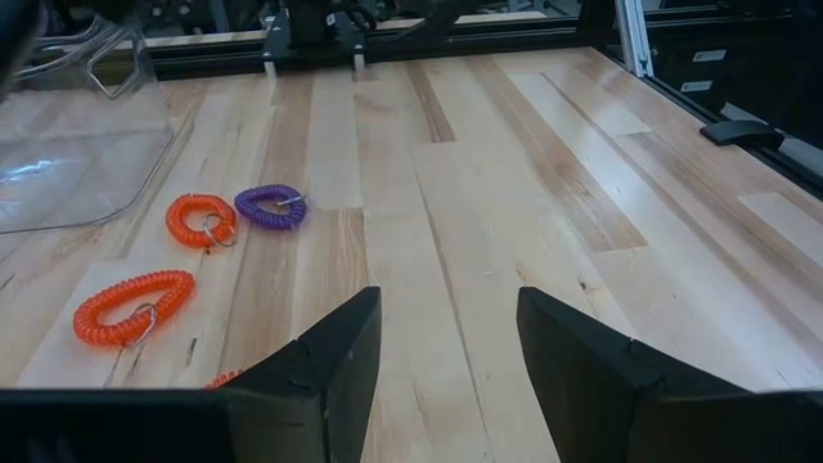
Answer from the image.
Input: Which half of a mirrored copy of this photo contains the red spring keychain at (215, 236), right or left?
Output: Right
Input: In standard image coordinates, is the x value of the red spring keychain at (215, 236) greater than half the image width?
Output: No
